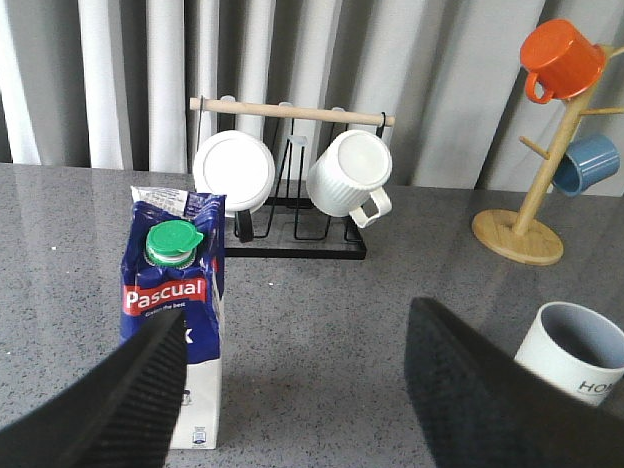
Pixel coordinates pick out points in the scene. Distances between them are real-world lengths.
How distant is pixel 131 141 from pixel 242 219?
0.304 meters

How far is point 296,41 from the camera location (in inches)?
27.09

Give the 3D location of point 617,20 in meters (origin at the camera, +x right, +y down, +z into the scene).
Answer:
(0.460, -0.322, 0.731)

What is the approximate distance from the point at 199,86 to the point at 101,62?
0.129m

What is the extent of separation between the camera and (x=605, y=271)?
715 mm

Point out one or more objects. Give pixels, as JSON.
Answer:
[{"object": "milk", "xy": [174, 303]}]

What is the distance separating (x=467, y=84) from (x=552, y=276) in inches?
12.30

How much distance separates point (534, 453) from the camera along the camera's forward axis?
6.7 centimetres

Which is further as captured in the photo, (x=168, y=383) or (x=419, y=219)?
(x=419, y=219)

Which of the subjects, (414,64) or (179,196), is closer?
(179,196)

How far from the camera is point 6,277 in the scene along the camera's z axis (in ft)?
1.725

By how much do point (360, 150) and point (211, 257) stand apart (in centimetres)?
29.3

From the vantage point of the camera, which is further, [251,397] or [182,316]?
[251,397]

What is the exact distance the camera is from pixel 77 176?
70.7 centimetres

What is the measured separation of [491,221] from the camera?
30.31 inches

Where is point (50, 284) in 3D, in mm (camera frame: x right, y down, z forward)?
(-278, 53, 528)

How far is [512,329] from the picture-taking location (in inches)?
23.21

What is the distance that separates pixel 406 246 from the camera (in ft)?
2.278
